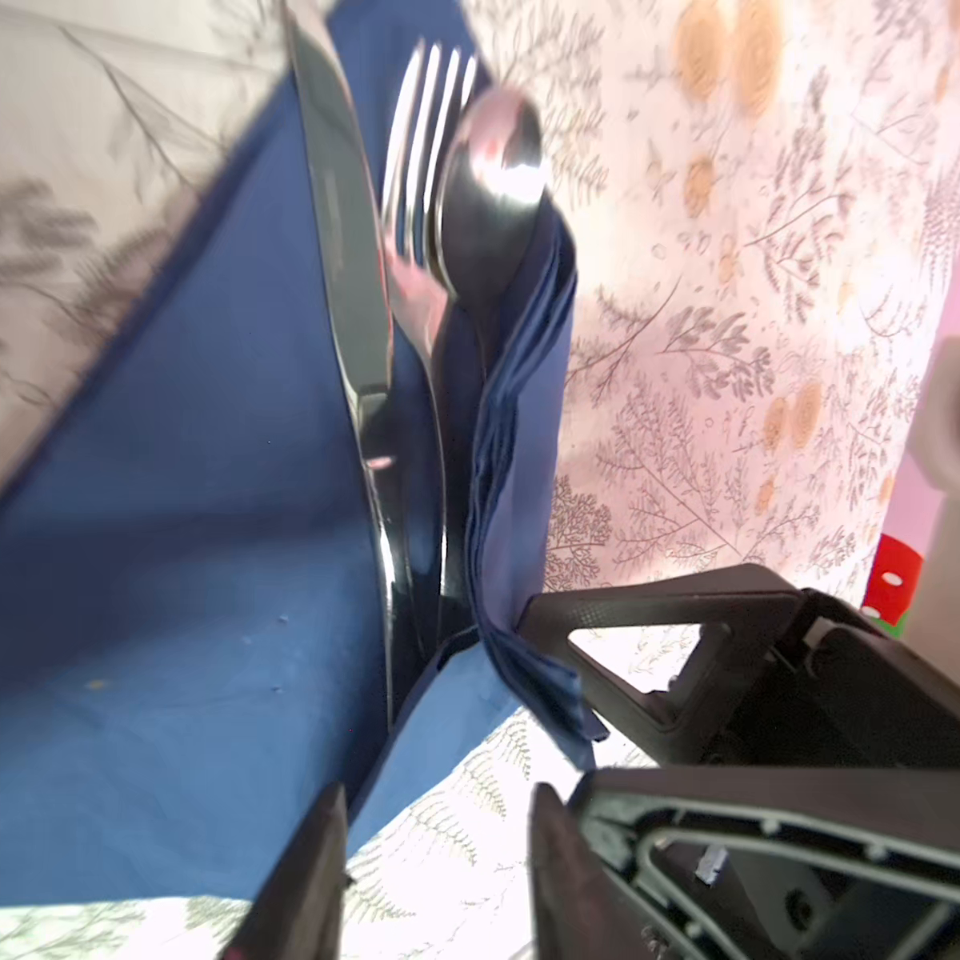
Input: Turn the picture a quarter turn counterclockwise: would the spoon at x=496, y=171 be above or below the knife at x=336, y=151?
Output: Above.
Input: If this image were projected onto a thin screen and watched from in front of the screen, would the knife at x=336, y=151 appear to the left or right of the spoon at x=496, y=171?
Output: Left.
